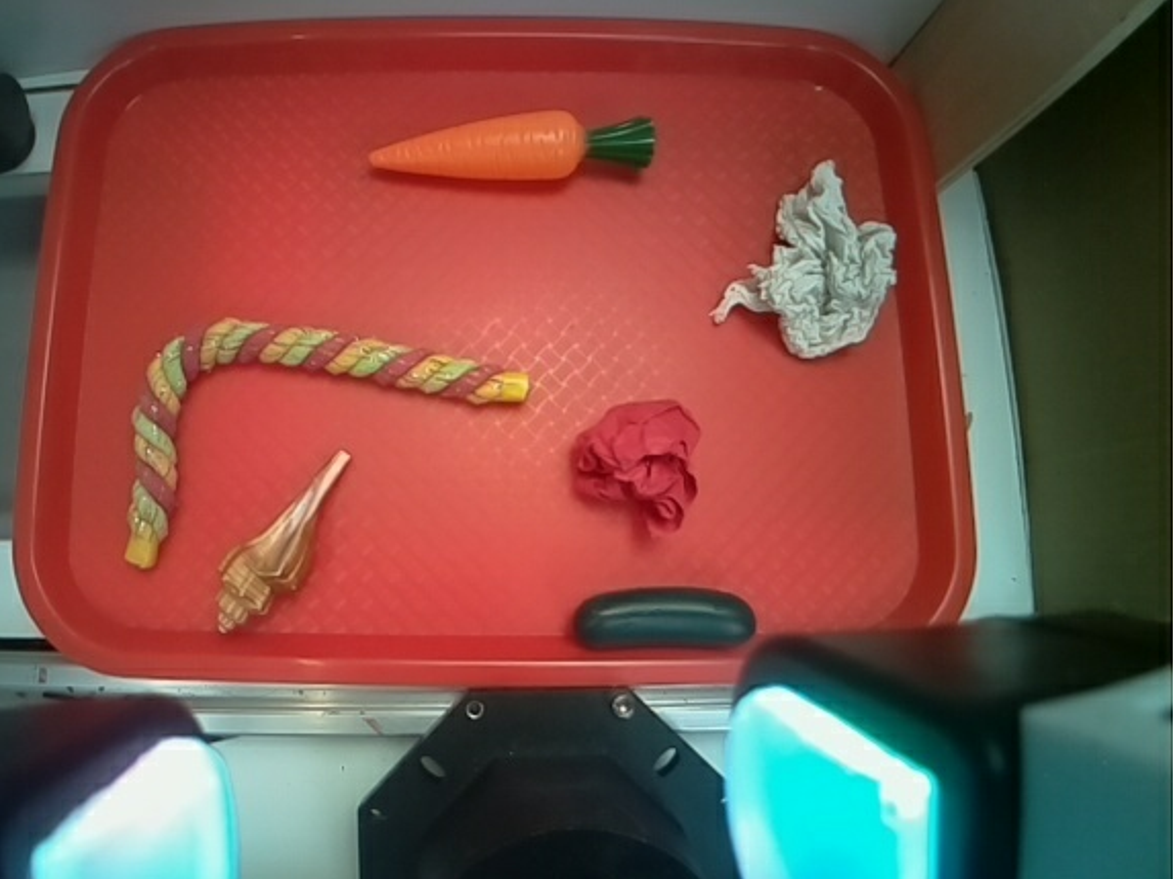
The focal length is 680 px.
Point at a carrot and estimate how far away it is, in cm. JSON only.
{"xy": [541, 146], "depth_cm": 29.3}
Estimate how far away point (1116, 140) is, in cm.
24.3
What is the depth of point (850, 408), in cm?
29.7
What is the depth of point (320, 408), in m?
0.291
